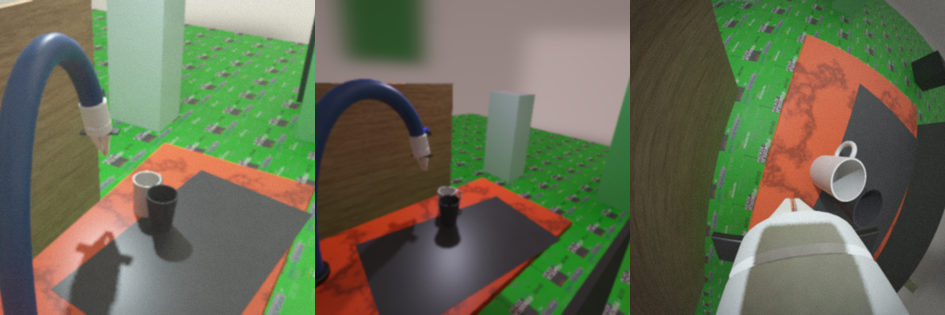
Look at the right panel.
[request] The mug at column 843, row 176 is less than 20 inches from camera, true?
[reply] yes
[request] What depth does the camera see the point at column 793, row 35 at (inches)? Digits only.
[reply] 37.3
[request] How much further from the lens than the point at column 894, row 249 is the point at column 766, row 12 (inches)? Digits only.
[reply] 16.3
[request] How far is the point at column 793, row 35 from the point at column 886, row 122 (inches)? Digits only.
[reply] 47.1
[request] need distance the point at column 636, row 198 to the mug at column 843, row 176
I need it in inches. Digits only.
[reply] 20.3
